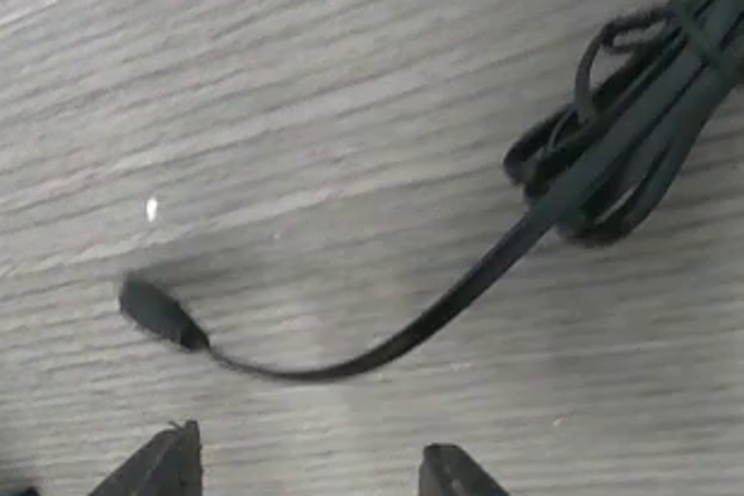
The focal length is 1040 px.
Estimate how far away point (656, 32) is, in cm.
14.0
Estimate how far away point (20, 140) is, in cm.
20.0
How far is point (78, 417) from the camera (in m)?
0.217
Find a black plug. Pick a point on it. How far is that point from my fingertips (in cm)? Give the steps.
Where the fingertips would meet: pixel (299, 456), depth: about 14.9 cm
Black plug: pixel (148, 304), depth: about 19.5 cm
Forward = object depth - fingertip depth = 19.5 - 14.9 = 4.6 cm
Right of the fingertips: about -2.9 cm
Down from the fingertips: about -2.3 cm
Total distance = sqrt(forward^2 + right^2 + down^2) = sqrt(4.6^2 + (-2.9)^2 + (-2.3)^2) = 5.9 cm
